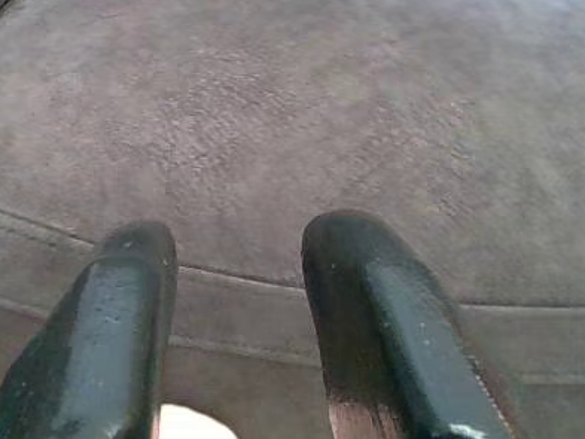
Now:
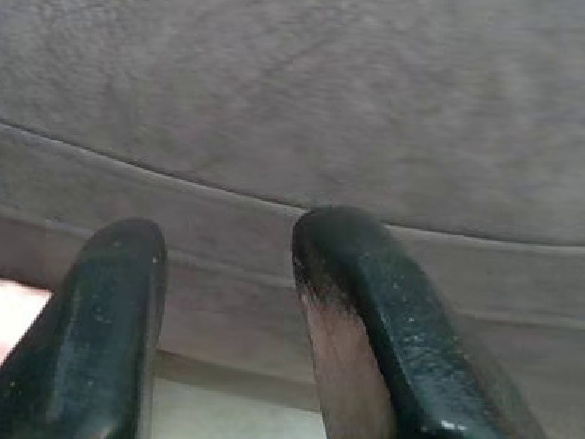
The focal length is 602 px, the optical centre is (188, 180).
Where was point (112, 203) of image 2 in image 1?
[229, 314]
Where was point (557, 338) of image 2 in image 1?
out of view
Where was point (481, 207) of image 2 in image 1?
[543, 280]
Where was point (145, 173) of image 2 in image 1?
[255, 285]
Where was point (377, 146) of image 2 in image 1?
[445, 239]
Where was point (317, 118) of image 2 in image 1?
[392, 222]
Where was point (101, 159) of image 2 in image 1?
[219, 277]
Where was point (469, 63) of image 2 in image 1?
[505, 164]
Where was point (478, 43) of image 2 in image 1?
[509, 148]
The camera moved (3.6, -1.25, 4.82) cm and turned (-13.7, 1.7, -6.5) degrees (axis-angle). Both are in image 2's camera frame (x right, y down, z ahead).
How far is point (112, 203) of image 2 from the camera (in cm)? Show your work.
Same point in image 1: (229, 314)
Lens distortion: small
Corrected for the turn = (229, 314) rotated by (13.7, -1.7, 6.5) degrees = (203, 171)
Disparity in x = 203 - 112 = 91 px
Pixels from centre = 203 - 188 = 15 px
Depth = (focal length * move right - pixels from centre * move ahead) / disparity = (602 * 3.6 - 15 * 4.82) / 91 = (2167.2 - 72.3) / 91 = 2094.9 / 91 = 23.0 cm
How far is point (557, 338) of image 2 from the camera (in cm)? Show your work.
Same point in image 1: out of view, so can't triangulate
Estimated depth ≈ 25.6 cm
